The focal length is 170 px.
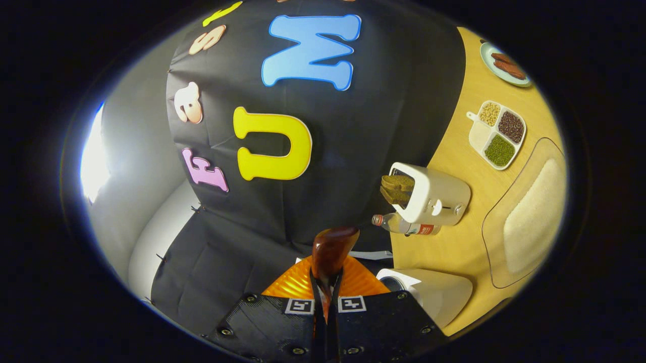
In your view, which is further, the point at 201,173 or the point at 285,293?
the point at 201,173

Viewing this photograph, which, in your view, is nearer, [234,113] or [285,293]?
[285,293]

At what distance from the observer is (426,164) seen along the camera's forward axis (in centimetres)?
50.2

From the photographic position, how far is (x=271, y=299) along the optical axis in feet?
0.20

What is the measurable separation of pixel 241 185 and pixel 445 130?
0.88 meters

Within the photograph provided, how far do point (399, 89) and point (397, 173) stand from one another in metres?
0.29

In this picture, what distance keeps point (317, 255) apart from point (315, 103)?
0.48m

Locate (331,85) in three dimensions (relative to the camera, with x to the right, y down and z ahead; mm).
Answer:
(23, -329, 393)

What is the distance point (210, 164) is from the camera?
0.69 m

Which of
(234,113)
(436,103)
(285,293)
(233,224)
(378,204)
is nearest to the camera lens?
(285,293)

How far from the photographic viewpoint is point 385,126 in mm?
452

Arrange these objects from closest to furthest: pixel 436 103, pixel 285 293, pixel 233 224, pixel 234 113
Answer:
pixel 285 293 → pixel 436 103 → pixel 234 113 → pixel 233 224

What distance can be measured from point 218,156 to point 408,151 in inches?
32.36

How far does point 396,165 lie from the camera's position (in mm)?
424

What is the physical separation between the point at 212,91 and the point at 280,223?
0.78 m

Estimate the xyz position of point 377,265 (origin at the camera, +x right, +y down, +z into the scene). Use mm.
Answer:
(315, 541, 800)

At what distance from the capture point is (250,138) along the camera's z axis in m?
0.57

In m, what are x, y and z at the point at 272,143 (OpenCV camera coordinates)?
(-0.196, -0.177, 0.573)

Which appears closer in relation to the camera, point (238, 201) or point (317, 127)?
point (317, 127)

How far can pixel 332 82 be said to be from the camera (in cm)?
38.3

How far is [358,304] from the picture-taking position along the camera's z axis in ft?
0.19

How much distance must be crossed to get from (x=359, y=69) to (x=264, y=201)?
719 millimetres

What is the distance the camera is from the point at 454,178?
0.31 m
